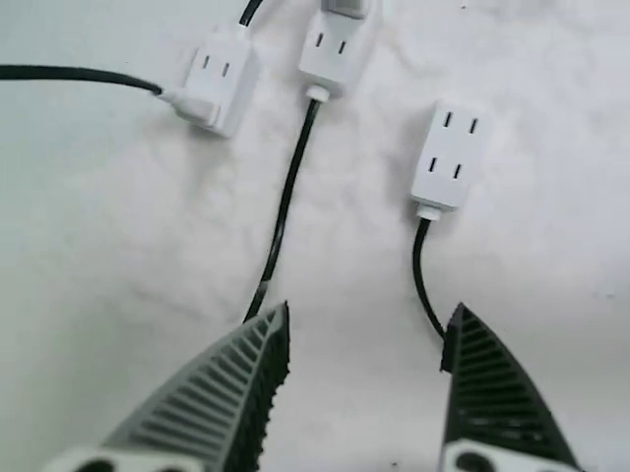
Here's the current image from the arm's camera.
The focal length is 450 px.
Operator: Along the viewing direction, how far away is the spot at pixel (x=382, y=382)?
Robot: In camera coordinates, the spot at pixel (x=382, y=382) has a depth of 23.0 centimetres.
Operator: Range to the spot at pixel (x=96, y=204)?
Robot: The spot at pixel (x=96, y=204) appears at a camera distance of 25.0 centimetres.
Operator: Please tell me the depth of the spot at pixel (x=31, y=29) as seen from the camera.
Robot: From the lens, the spot at pixel (x=31, y=29) is about 24.2 centimetres away.
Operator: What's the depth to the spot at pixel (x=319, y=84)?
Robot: Relative to the camera, the spot at pixel (x=319, y=84) sits at a depth of 21.7 centimetres.
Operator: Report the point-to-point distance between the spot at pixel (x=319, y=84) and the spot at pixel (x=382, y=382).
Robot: The vector from the spot at pixel (x=319, y=84) to the spot at pixel (x=382, y=382) has a length of 15.3 centimetres.
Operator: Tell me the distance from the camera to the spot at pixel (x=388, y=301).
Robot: The spot at pixel (x=388, y=301) sits 22.4 centimetres from the camera.
